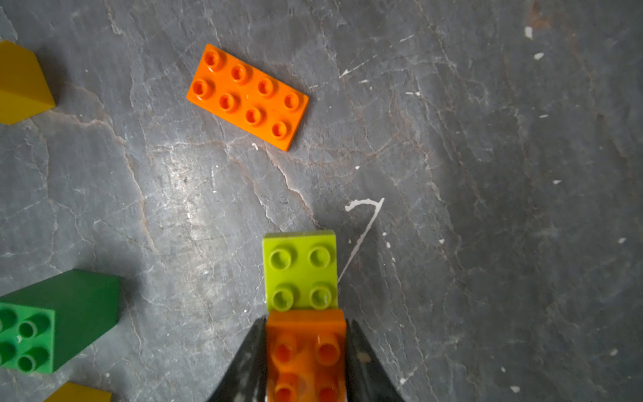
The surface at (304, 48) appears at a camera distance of 13 centimetres.
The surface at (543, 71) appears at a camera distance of 13 centimetres.
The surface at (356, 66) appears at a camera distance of 13 centimetres.
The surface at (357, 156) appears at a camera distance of 14 centimetres.
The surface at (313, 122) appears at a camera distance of 14 centimetres.
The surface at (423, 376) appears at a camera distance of 15 centimetres.
